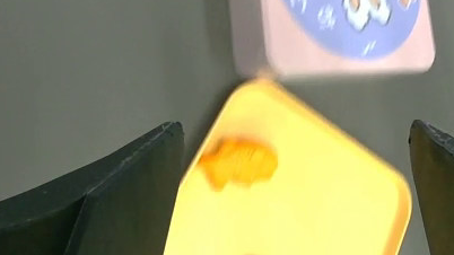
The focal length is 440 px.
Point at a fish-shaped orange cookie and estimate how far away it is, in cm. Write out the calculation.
Pixel: (243, 161)
Endpoints: (202, 167), (276, 155)
Size in the image = √((276 − 202)² + (167 − 155)²) = 75 px
Real size ≈ 6.2 cm
Distance from the camera = focal length × real size ÷ size in the image = 440 × 6.2 ÷ 75 = 36.4 cm
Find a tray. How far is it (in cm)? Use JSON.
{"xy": [325, 221], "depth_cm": 39.5}
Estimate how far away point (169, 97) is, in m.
0.342
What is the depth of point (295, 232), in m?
0.378
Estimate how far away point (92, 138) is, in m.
0.309
